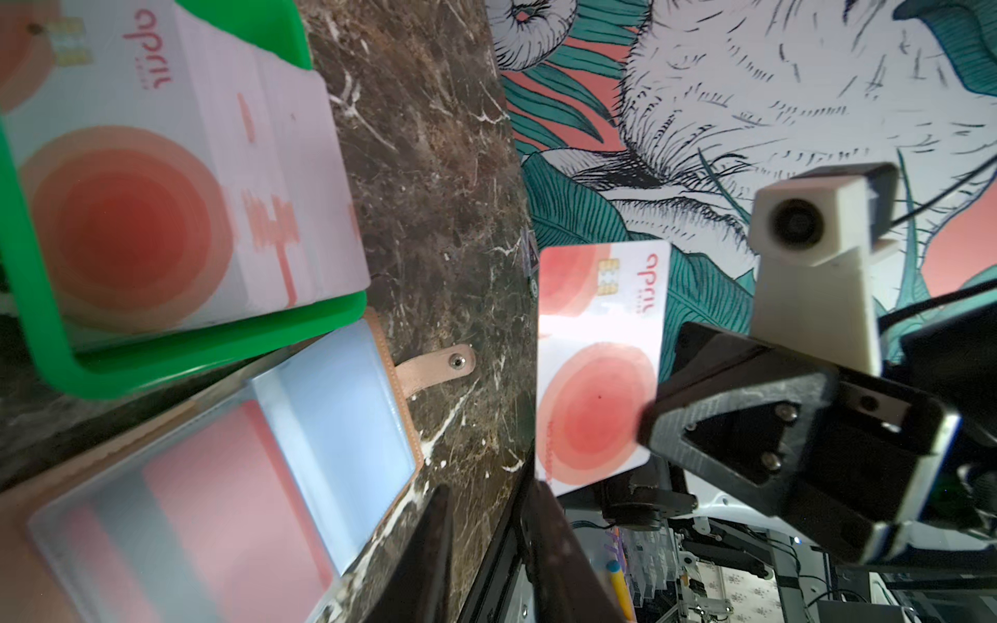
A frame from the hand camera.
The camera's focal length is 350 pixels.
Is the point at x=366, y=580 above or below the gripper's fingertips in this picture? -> Below.
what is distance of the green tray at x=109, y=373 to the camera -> About 0.081 m.
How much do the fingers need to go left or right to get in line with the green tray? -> Left by 0.088 m.
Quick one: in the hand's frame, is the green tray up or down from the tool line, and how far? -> Up by 0.038 m.
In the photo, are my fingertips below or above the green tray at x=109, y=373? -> Below.
